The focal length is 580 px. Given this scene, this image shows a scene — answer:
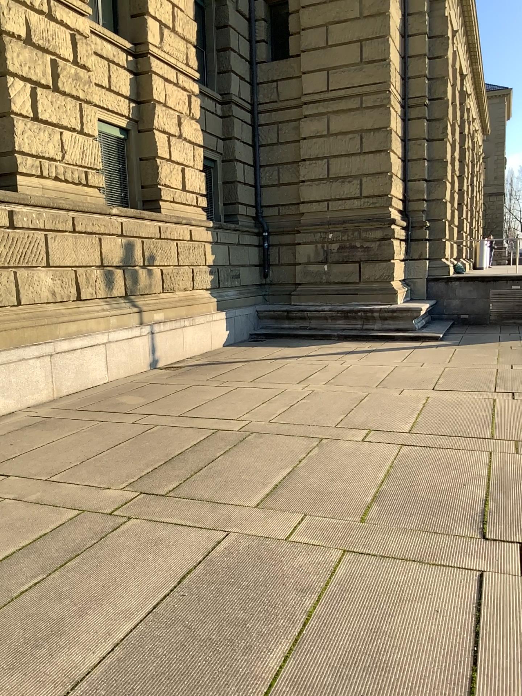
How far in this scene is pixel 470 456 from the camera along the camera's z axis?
4656mm

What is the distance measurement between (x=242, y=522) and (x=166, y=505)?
0.61 meters

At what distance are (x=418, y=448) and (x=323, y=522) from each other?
5.19 ft

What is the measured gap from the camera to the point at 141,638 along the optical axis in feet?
8.44

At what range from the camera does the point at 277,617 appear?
2688 mm

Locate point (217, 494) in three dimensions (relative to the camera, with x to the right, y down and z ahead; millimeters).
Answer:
(-309, 1126, 4199)

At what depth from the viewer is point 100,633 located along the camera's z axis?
263cm

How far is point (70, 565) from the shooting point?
3250 millimetres

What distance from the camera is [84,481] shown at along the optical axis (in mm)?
4449

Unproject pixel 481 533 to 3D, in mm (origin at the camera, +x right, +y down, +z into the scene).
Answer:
(1315, 1144, 3422)

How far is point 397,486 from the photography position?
13.8 ft

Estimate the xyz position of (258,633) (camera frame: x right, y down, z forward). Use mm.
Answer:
(-7, 1312, 2578)

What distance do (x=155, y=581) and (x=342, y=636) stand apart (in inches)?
41.3

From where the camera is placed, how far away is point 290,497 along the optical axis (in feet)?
13.5

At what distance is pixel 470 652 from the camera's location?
7.86 feet
